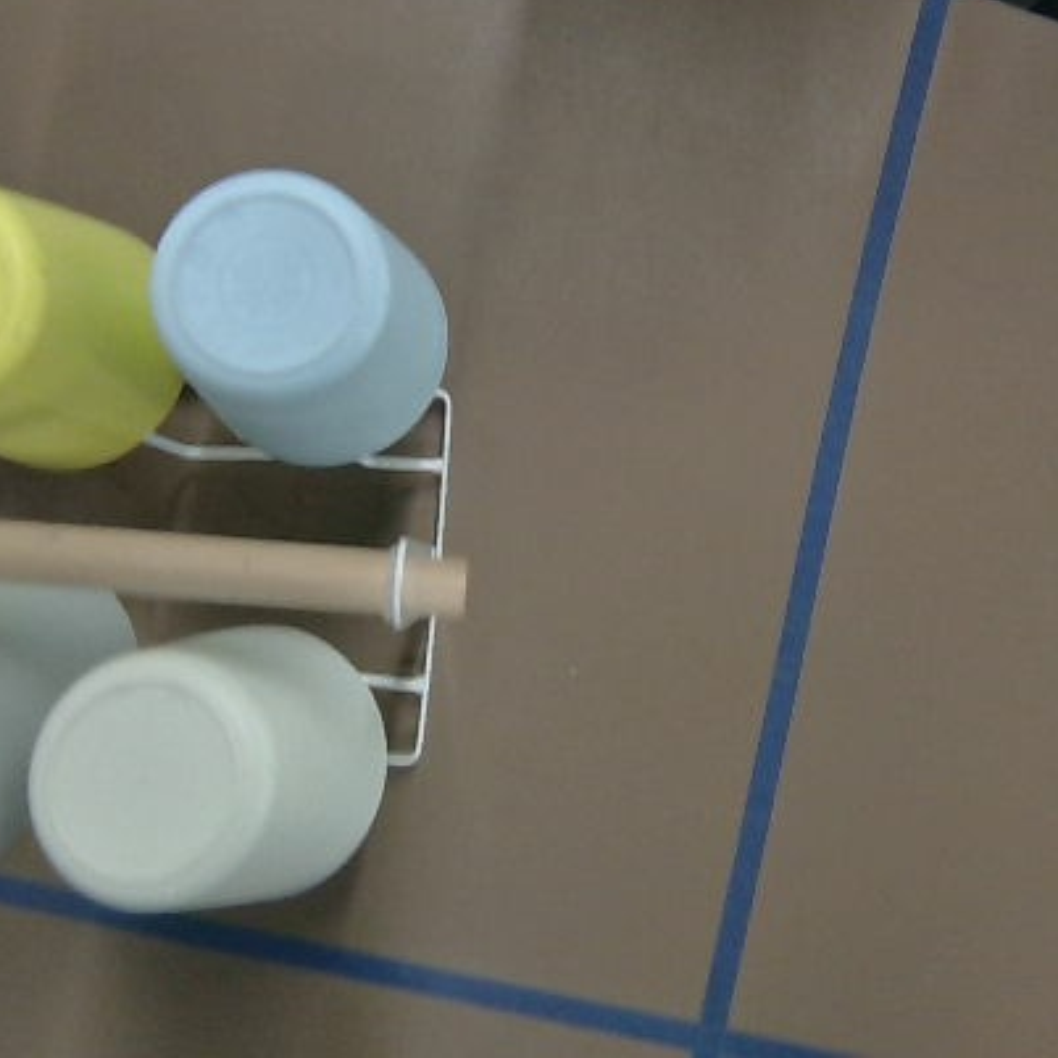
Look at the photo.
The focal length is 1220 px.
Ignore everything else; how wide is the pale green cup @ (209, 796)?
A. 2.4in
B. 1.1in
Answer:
A.
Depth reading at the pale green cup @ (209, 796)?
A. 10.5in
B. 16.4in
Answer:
A.
